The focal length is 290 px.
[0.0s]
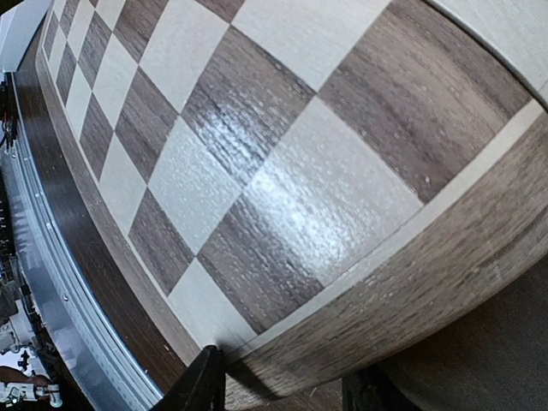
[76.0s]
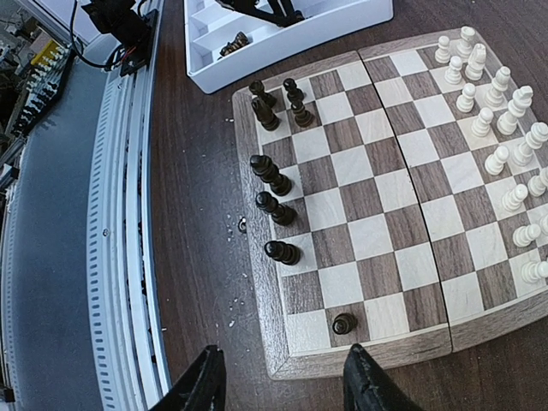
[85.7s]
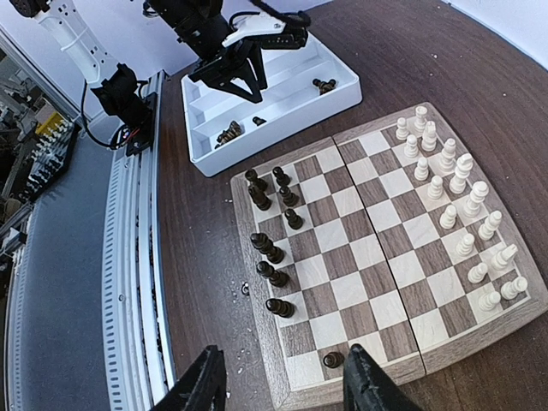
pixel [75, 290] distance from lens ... 419 millimetres
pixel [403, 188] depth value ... 291 millimetres
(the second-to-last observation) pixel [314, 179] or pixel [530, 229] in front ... pixel [530, 229]
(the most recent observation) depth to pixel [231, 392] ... 268 millimetres
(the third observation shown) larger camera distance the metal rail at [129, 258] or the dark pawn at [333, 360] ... the metal rail
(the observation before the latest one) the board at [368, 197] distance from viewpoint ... 220 millimetres
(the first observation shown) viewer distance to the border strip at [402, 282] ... 56 millimetres
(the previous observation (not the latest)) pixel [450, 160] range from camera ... 204 millimetres
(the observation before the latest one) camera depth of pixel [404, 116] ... 228 millimetres
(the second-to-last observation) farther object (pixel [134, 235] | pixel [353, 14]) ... pixel [134, 235]
